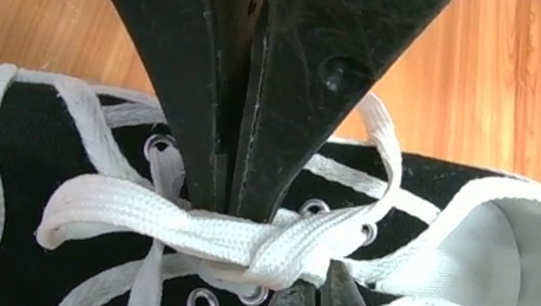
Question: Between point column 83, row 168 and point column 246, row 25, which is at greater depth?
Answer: point column 83, row 168

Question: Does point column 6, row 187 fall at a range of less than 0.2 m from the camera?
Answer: Yep.

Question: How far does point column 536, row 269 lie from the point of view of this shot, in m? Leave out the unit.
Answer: 0.198

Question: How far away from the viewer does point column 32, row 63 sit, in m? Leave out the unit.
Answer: 0.193

